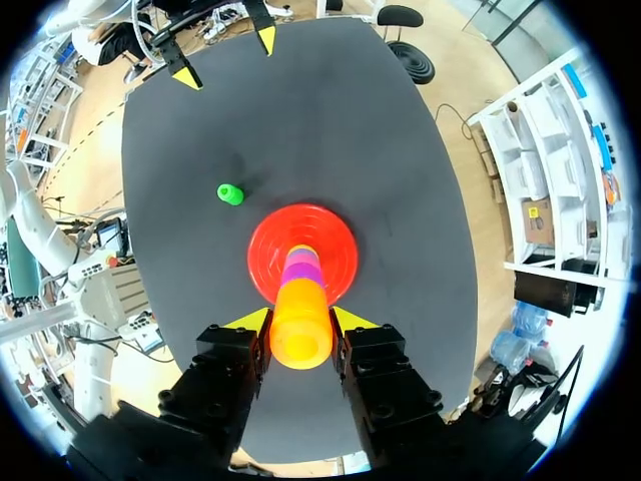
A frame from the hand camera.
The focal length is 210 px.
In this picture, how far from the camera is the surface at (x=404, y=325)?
approximately 33.5 cm
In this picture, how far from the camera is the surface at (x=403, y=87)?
approximately 32.7 cm
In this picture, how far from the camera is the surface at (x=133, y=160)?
approximately 33.1 cm
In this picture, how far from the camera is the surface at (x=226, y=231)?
approximately 33.4 cm
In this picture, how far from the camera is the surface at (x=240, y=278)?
approximately 33.5 cm
